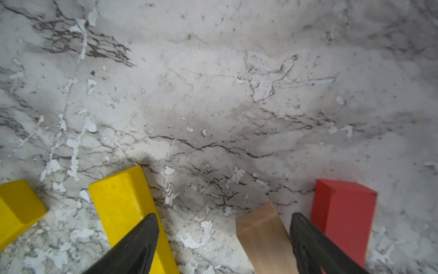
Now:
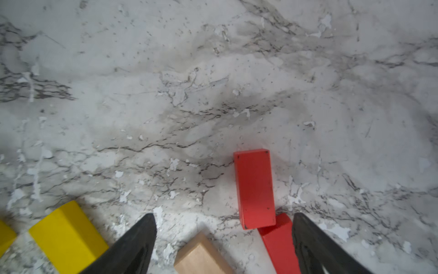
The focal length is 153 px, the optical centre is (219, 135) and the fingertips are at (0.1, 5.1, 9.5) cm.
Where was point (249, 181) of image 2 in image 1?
[339, 226]
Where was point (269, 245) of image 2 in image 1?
out of view
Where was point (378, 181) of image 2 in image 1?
out of view
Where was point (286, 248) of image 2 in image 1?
out of view
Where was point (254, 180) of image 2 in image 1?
[347, 226]
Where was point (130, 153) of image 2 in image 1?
[187, 148]
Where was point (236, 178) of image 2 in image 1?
[312, 212]
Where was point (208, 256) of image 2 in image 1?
out of view
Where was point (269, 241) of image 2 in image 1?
out of view
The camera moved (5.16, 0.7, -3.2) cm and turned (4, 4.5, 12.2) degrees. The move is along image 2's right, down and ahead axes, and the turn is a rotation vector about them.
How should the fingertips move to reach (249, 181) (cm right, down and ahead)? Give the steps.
Match in image 1: (339, 226)
Lens distortion: small
Without the rotation = (339, 226) rotated by (-4, -4.5, -12.2) degrees = (342, 209)
Disparity in x = 342 - 249 = 93 px
Pixels from centre = 342 - 219 = 123 px
Depth = (focal length * move right - pixels from centre * move ahead) / disparity = (153 * 5.16 - 123 * (-3.2)) / 93 = (789.48 - (-393.6)) / 93 = 1183.08 / 93 = 12.7 cm
Right of the camera ~ 2.4 cm
Down from the camera ~ 3.5 cm
From the fingertips = (right, down, depth) - fingertips = (2.4, 3.5, 12.7) - (0.1, 5.1, 9.5) = (2.3, -1.6, 3.2) cm
Would closing now pinch that exact spot? no
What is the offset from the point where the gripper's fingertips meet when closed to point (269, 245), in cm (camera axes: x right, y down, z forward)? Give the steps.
Match in image 1: out of view, so can't triangulate
Estimated depth ~ 13.2 cm
Right of the camera ~ 4.2 cm
Down from the camera ~ 8.8 cm
From the fingertips = (right, down, depth) - fingertips = (4.2, 8.8, 13.2) - (0.1, 5.1, 9.5) = (4.1, 3.7, 3.7) cm
Would closing now pinch that exact spot? no
